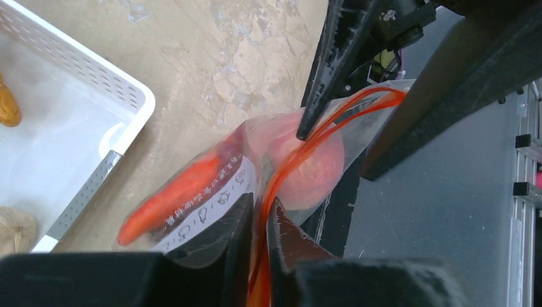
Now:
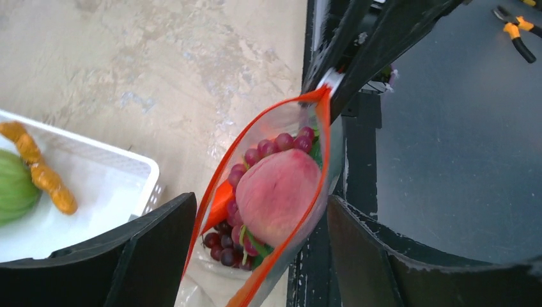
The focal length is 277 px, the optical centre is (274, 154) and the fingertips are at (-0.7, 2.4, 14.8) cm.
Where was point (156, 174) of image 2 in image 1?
[151, 108]
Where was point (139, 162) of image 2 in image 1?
[129, 85]
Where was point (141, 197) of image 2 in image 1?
[127, 132]
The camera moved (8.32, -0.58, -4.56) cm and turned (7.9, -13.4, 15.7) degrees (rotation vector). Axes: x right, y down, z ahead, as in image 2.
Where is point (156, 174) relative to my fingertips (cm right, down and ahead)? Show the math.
Same point in image 1: (151, 108)
Lens distortion: small
With the camera's turn undone = (151, 108) rotated by (-7.9, 13.4, -15.7) degrees = (220, 172)
Parallax in x = 220 - 156 = 64 px
Pixels from centre = 220 - 274 = -54 px
Depth = (focal length × move right - pixels from centre × move ahead) / parallax = (277 × 8.32 - (-54) × (-4.56)) / 64 = (2304.64 - 246.24) / 64 = 2058.4 / 64 = 32.2 cm
Right of the camera = (x - centre x) × depth / focal length = (156 - 274) × 32.2 / 277 = -13.7 cm
Down from the camera = (y - centre y) × depth / focal length = (174 - 154) × 32.2 / 277 = 2.3 cm
From the fingertips = (right, down, depth) - fingertips = (-13.7, 2.3, 32.2) - (-0.7, 2.4, 14.8) = (-13.0, -0.1, 17.4) cm
Between the fingers? no
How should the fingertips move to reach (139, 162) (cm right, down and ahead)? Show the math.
Same point in image 1: (129, 85)
Lens distortion: small
With the camera's turn undone = (129, 85) rotated by (-7.9, 13.4, -15.7) degrees = (198, 157)
Parallax in x = 198 - 139 = 59 px
Pixels from centre = 198 - 274 = -76 px
Depth = (focal length × move right - pixels from centre × move ahead) / parallax = (277 × 8.32 - (-76) × (-4.56)) / 59 = (2304.64 - 346.56) / 59 = 1958.08 / 59 = 33.2 cm
Right of the camera ≈ -16.3 cm
Down from the camera ≈ 0.9 cm
From the fingertips = (right, down, depth) - fingertips = (-16.3, 0.9, 33.2) - (-0.7, 2.4, 14.8) = (-15.6, -1.5, 18.4) cm
Between the fingers? no
